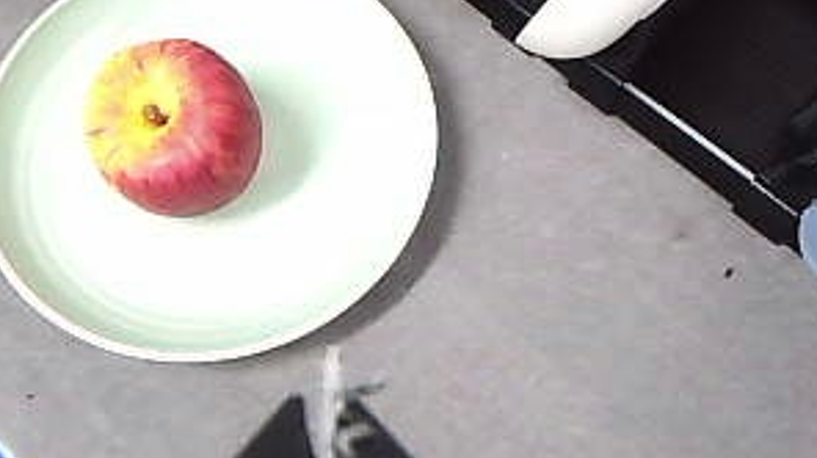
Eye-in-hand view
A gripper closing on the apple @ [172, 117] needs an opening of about 2.7in.
